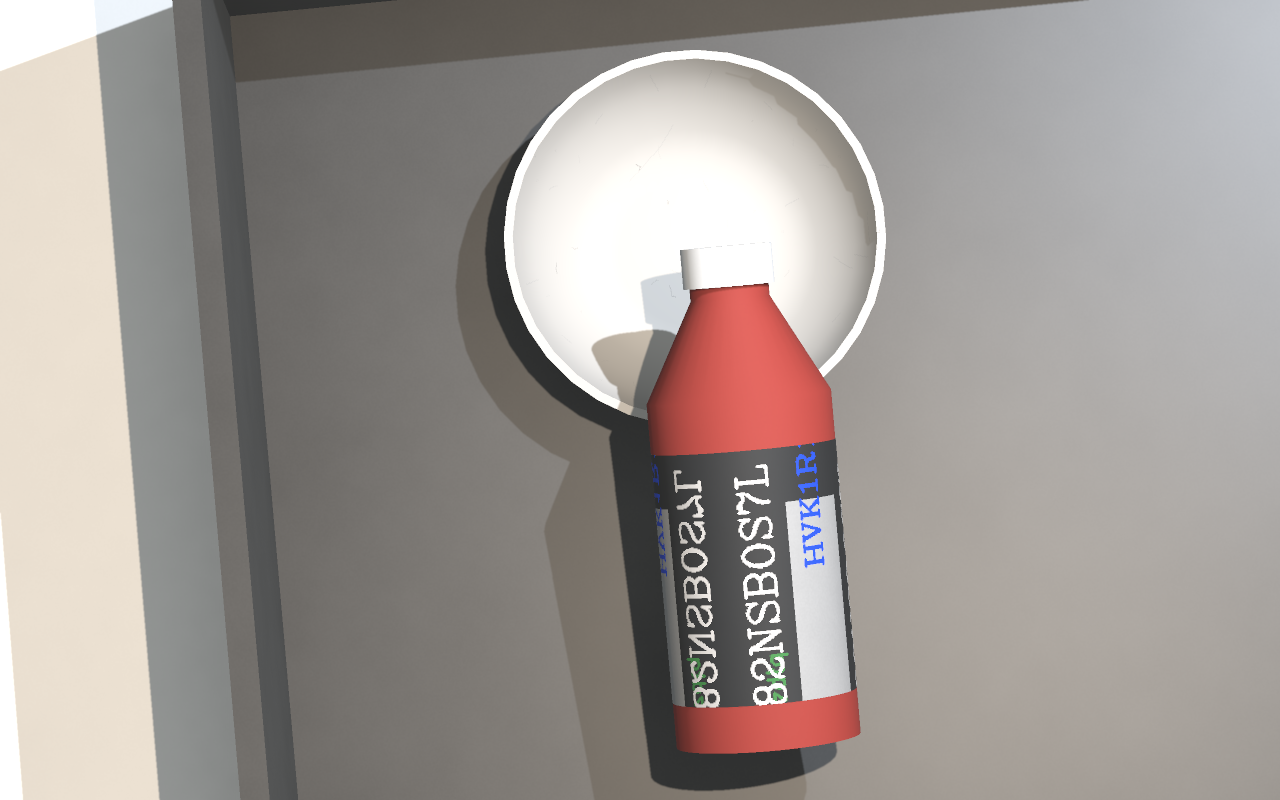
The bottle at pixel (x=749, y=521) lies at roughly 138 centimeters from the camera.
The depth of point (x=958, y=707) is 146 centimeters.
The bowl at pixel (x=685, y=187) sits 148 centimeters from the camera.
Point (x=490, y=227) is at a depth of 148 centimeters.
